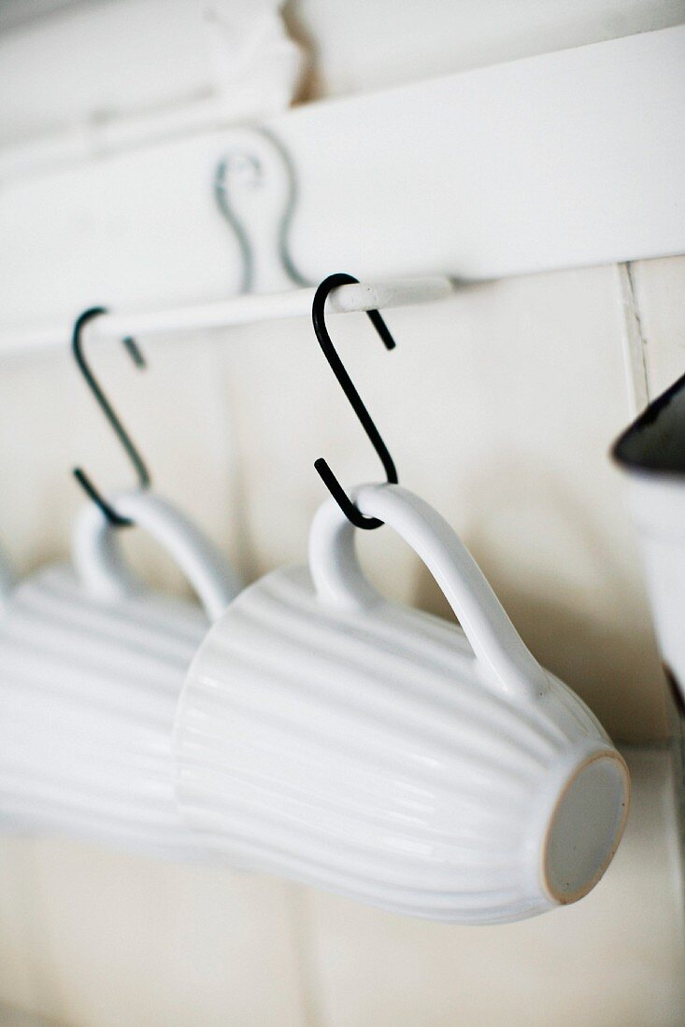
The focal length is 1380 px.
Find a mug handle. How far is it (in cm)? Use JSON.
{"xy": [441, 566], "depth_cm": 29.9}
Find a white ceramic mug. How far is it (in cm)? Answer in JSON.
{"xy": [394, 738], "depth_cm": 30.1}
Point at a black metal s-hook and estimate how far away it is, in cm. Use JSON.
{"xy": [353, 400], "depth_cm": 31.0}
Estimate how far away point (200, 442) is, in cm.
39.9
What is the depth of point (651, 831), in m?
0.34
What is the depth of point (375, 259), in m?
0.35
